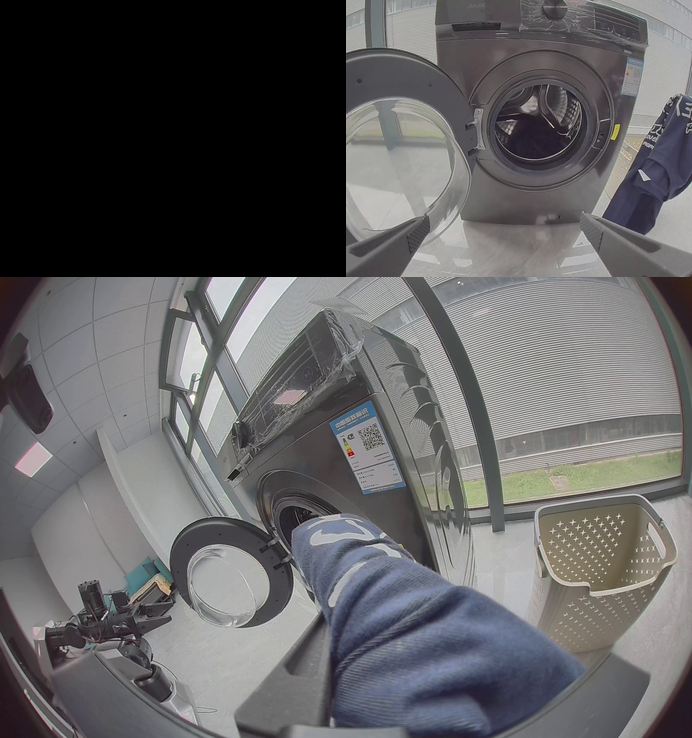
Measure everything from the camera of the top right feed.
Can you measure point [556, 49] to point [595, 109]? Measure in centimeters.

Estimated: 21.0 cm.

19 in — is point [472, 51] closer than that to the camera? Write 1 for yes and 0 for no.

1

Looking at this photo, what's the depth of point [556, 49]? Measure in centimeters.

Looks like 36.8 cm.

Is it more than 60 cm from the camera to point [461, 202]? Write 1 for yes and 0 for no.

0

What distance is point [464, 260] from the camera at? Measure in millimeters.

503 mm or so.

